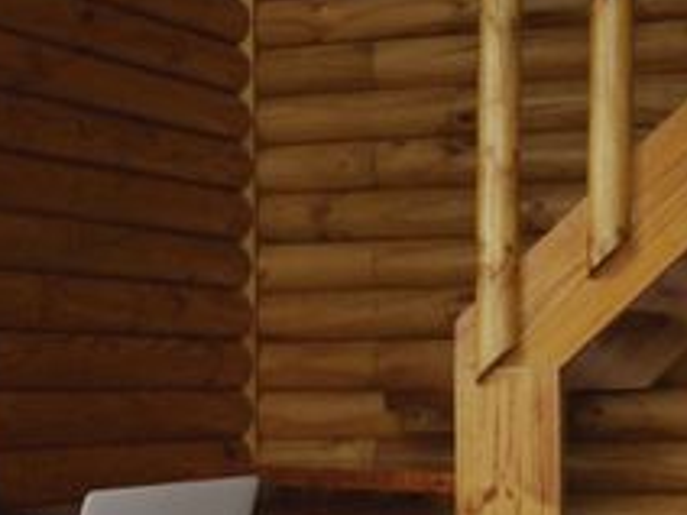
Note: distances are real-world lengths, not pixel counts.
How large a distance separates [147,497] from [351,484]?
3.58 metres

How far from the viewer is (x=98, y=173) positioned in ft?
19.7

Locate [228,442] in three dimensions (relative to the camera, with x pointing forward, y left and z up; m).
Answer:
(6.70, 0.30, -0.49)

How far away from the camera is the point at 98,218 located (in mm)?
6004

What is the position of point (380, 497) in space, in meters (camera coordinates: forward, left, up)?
(6.80, -0.10, -0.64)

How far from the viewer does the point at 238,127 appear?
22.3 ft

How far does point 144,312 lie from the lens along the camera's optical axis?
20.4 ft

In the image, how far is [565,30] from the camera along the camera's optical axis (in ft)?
21.7

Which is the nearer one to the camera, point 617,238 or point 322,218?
point 617,238

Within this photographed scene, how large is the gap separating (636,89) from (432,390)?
0.92 meters

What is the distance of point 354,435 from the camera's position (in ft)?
22.2

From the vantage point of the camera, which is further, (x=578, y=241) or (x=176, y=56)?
(x=176, y=56)

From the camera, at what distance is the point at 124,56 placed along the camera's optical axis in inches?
242

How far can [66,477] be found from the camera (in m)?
5.72

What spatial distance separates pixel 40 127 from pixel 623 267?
1.36 meters

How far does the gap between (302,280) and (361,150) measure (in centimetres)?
38

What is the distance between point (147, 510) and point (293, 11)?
4045mm

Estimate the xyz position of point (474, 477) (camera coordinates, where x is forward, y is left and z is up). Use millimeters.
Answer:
(5435, -279, -471)

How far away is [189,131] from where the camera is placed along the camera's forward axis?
21.4 ft

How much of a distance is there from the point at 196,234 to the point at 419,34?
32.0 inches

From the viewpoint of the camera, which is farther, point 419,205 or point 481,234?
point 419,205
